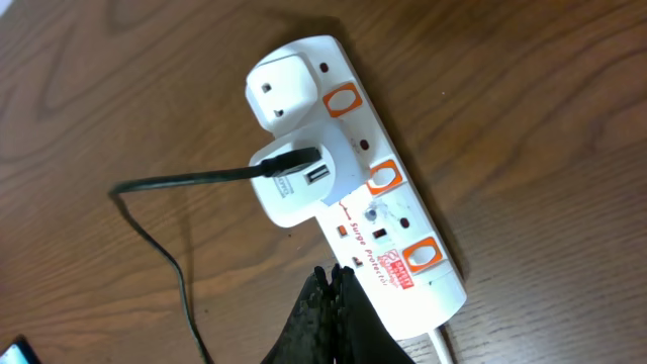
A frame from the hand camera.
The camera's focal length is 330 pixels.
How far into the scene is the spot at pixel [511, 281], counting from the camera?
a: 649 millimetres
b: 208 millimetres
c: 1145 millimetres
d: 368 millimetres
b
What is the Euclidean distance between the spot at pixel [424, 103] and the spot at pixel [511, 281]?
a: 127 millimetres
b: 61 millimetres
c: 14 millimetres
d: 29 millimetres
a
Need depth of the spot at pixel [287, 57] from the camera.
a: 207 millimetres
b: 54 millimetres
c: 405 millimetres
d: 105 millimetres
a
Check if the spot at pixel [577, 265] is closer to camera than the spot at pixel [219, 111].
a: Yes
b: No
a
